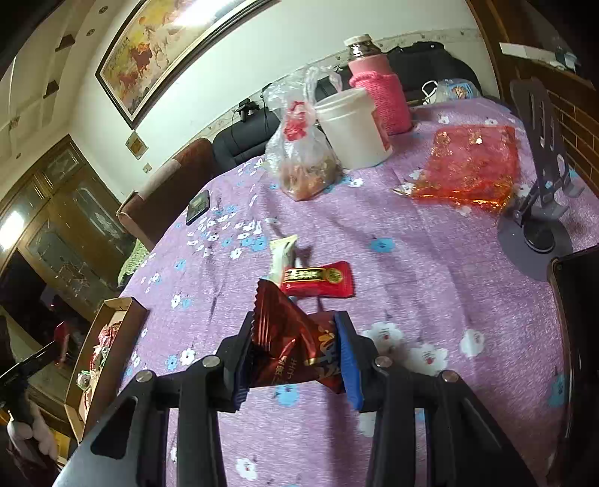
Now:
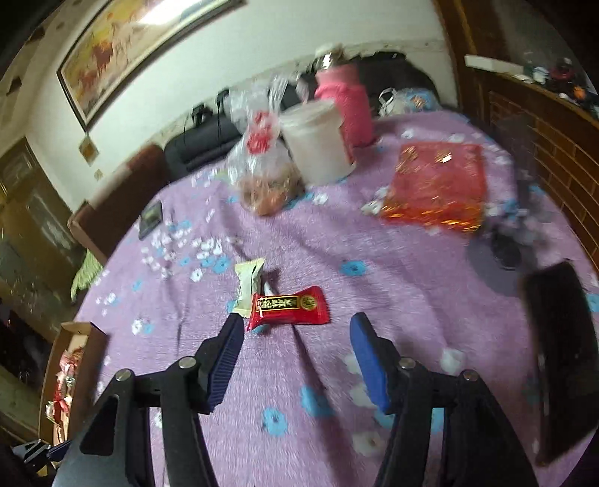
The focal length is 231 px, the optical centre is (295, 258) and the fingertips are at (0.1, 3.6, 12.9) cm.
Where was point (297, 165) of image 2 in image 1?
[334, 151]
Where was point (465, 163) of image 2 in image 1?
[499, 145]
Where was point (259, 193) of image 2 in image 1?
[297, 178]
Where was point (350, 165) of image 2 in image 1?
[386, 150]
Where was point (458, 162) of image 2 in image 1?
[492, 145]
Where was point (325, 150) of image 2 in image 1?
[359, 135]
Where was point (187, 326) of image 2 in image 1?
[222, 299]
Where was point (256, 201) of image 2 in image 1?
[295, 185]
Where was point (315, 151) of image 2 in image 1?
[349, 137]
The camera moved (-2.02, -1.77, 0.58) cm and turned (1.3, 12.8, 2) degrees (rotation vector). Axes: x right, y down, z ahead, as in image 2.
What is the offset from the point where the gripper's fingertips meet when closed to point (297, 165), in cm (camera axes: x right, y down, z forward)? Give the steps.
Match in image 1: (334, 151)
Lens distortion: too large to triangulate
Estimated depth ≈ 29.9 cm
Right of the camera ≈ 0.2 cm
Down from the camera ≈ -12.8 cm
Offset = (right, down, depth) - fingertips = (0.2, -12.8, 29.9) - (0.1, 3.6, 12.9) = (0.1, -16.4, 17.0) cm
If I closed now, would that point be between the fingertips? no
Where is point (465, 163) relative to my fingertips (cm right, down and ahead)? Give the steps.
Match in image 1: (499, 145)
Lens distortion: too large to triangulate
Estimated depth ≈ 20.3 cm
Right of the camera ≈ 20.4 cm
Down from the camera ≈ -11.4 cm
Offset = (right, down, depth) - fingertips = (20.4, -11.4, 20.3) - (0.1, 3.6, 12.9) = (20.3, -15.0, 7.4) cm
If I closed now, would that point be between the fingertips? no
